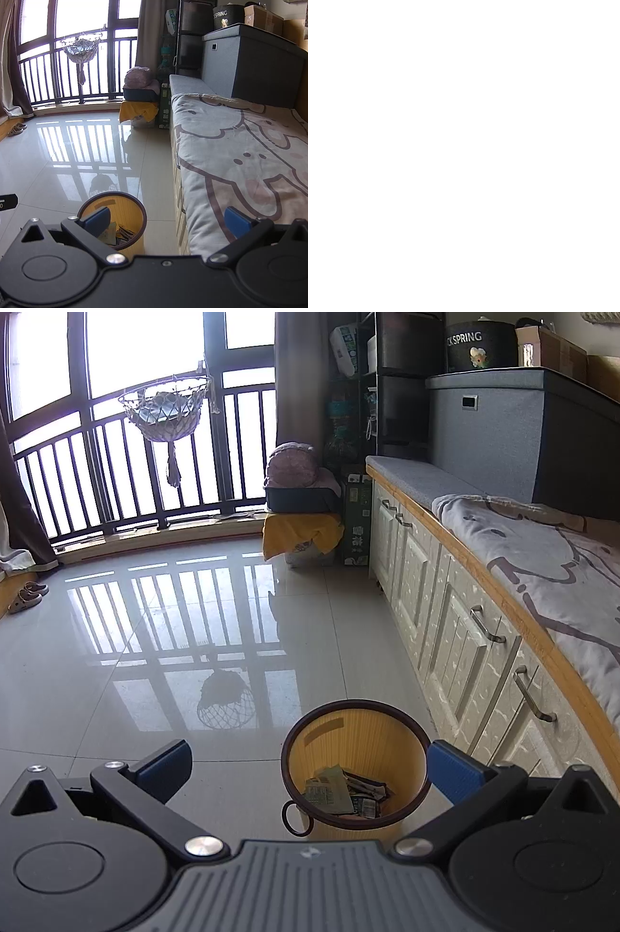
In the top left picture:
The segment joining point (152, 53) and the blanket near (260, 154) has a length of 5.6 feet.
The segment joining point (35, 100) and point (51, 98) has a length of 1.0 feet.
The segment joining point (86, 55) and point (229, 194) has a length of 5.0 feet.
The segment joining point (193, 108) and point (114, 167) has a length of 2.6 feet.
